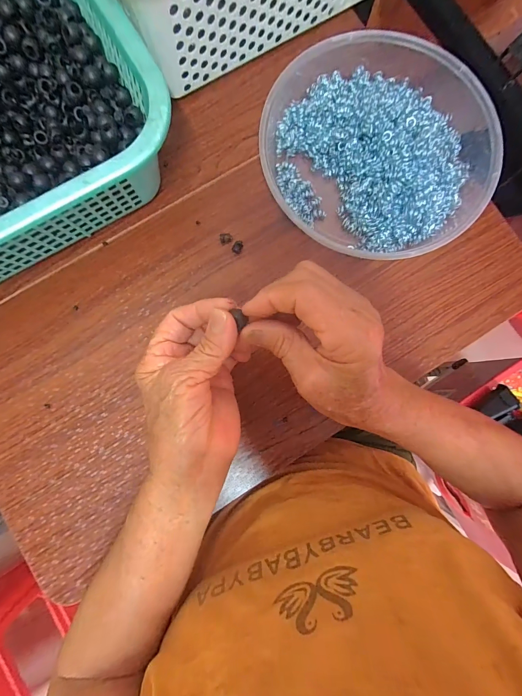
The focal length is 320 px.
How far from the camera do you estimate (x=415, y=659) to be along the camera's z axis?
0.528ft

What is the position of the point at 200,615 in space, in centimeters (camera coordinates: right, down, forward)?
(-4.1, 18.3, 21.9)

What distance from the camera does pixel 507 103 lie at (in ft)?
1.258

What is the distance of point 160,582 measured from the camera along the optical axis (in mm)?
223

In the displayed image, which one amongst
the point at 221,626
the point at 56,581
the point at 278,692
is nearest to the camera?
the point at 278,692

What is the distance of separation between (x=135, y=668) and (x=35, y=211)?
32.9 centimetres

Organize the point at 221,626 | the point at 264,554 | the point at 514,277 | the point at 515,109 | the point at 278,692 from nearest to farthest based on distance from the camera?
1. the point at 278,692
2. the point at 221,626
3. the point at 264,554
4. the point at 514,277
5. the point at 515,109

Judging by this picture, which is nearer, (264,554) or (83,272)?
(264,554)

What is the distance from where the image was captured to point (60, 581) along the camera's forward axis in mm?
292

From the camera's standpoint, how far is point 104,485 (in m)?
0.304

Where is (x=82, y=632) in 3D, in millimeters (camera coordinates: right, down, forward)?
(-126, 202, 227)

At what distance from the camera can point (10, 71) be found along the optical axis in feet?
0.954

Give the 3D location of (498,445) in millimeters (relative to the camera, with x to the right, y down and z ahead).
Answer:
(182, 75, 247)

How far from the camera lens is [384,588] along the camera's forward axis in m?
0.196

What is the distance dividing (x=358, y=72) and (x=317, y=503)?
0.437 m

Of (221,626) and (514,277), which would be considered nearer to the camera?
(221,626)

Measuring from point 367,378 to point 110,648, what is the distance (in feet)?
0.830

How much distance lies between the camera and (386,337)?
0.326 metres

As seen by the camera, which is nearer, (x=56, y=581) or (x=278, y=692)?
(x=278, y=692)

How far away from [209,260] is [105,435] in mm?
201

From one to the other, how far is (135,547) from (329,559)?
0.134 m

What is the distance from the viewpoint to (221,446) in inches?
8.15

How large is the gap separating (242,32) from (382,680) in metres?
0.502
